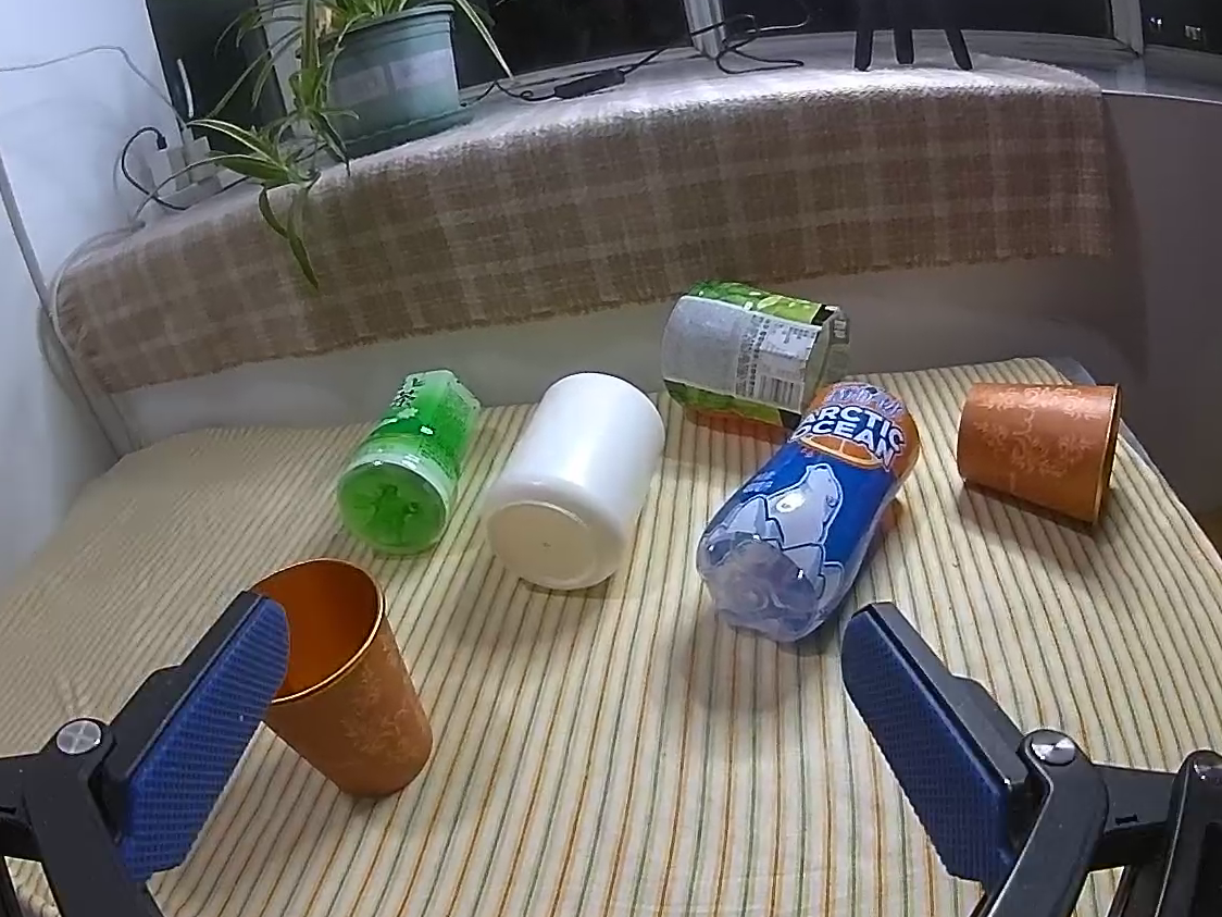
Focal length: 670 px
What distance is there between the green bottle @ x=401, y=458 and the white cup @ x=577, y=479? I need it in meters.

0.107 m

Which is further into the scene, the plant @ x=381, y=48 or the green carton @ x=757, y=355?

the plant

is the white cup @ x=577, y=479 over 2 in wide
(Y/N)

Y

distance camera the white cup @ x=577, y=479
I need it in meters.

0.304 m

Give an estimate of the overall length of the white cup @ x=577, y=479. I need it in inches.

4.6 in

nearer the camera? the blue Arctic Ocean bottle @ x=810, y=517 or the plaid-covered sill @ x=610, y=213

the blue Arctic Ocean bottle

